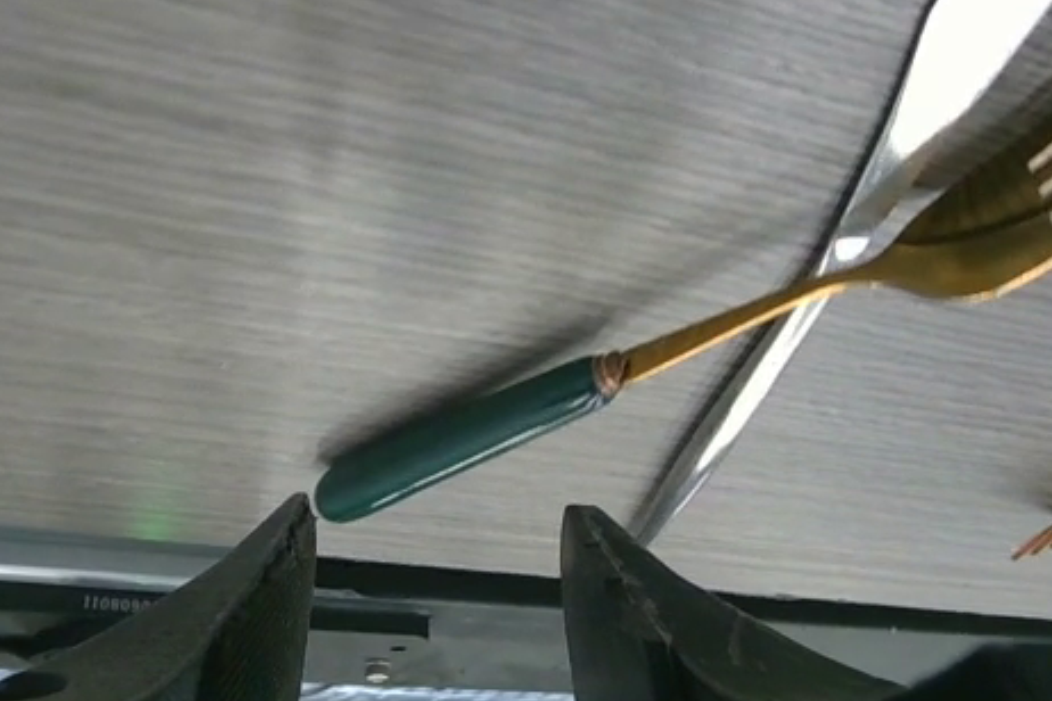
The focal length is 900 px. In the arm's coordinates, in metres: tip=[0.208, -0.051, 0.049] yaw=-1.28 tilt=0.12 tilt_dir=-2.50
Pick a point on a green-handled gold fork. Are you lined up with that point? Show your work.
Green-handled gold fork: at (465, 442)
Going straight down, the gripper lands at: (438, 328)
Offset right in the image ≈ 0.005 m
Offset up in the image ≈ -0.025 m
Image right, in the arm's axes = (cos(yaw), sin(yaw)) = (cos(-1.28), sin(-1.28)) = (0.287, -0.958)
Image up, in the arm's axes = (-sin(yaw), cos(yaw)) = (0.958, 0.287)
Move = offset right × image right + offset up × image up = 0.005 × (0.287, -0.958) + (-0.025) × (0.958, 0.287) = (-0.023, -0.012) m
Target = tip + move = (0.208, -0.051) + (-0.023, -0.012) = (0.185, -0.063) m
Length of the move = √((-0.023)² + (-0.012)²) = 0.026 m
Lined up (within 0.02 m)? 0.026 ≥ 0.02, so no
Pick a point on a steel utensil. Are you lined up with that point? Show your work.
Steel utensil: at (977, 23)
Going straight down, the gripper lands at: (438, 328)
Offset right in the image ≈ 0.071 m
Offset up in the image ≈ 0.066 m
Image right, in the arm's axes = (cos(yaw), sin(yaw)) = (cos(-1.28), sin(-1.28)) = (0.287, -0.958)
Image up, in the arm's axes = (-sin(yaw), cos(yaw)) = (0.958, 0.287)
Move = offset right × image right + offset up × image up = 0.071 × (0.287, -0.958) + 0.066 × (0.958, 0.287) = (0.084, -0.049) m
Target = tip + move = (0.208, -0.051) + (0.084, -0.049) = (0.292, -0.100) m
Length of the move = √(0.084² + (-0.049)²) = 0.097 m
Lined up (within 0.02 m)? 0.097 ≥ 0.02, so no
